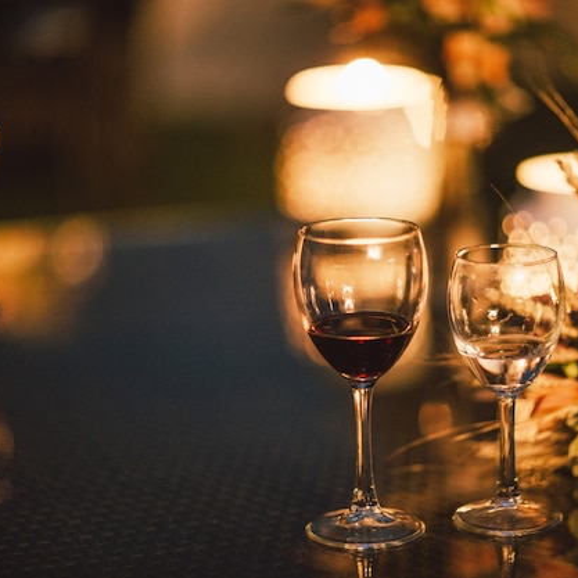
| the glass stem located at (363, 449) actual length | 0.07 metres. |
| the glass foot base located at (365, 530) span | 0.07 metres. |
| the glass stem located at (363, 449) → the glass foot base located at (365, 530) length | 0.04 metres. |
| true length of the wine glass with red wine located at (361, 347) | 0.18 metres. |
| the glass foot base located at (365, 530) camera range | 1.14 metres. |
